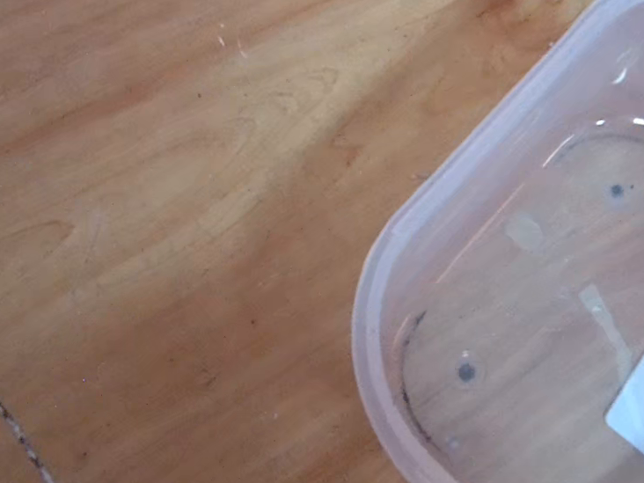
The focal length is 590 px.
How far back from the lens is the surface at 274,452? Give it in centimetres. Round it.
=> Approx. 16 cm
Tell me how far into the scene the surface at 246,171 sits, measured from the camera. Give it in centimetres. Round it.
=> Approx. 19 cm
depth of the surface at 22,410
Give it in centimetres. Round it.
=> Approx. 17 cm
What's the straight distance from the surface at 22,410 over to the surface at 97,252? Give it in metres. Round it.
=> Approx. 0.05 m
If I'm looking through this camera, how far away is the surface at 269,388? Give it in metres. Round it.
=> Approx. 0.17 m
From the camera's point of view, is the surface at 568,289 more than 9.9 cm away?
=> Yes
